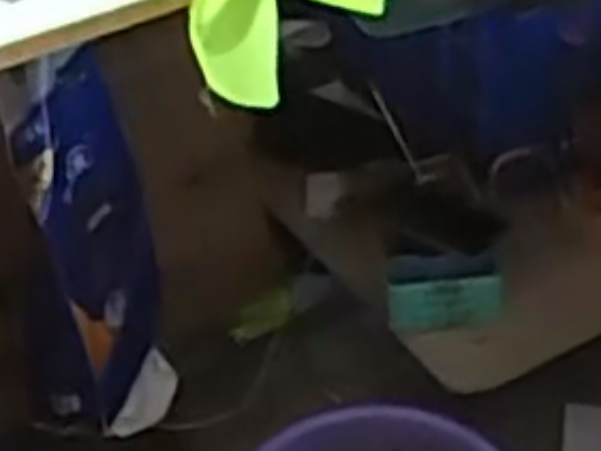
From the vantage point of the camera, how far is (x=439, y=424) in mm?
1317

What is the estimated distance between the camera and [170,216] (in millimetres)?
1664

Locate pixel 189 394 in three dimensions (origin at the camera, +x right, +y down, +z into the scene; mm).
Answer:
(-125, 189, 1503)

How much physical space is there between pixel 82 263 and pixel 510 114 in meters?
0.55

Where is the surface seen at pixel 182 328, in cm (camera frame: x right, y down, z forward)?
(-15.4, 13.4, 174.0)

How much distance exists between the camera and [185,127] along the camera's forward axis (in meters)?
1.55

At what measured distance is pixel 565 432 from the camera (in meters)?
1.64

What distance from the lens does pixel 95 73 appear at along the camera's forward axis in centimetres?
120.2

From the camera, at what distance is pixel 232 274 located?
5.666 ft

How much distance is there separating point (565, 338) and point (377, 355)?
0.23 m

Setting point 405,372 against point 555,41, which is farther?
point 405,372

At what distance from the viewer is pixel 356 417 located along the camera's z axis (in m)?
1.30

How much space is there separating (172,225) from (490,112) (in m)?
0.42

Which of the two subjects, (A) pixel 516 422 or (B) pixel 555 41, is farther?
(A) pixel 516 422

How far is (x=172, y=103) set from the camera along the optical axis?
147.7cm

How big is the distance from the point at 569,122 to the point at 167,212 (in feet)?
1.67

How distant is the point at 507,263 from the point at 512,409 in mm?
185

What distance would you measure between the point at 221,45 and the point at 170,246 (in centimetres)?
71.1

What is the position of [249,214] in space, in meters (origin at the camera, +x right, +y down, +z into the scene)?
(-0.066, -0.014, 1.712)

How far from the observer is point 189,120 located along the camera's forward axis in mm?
1536
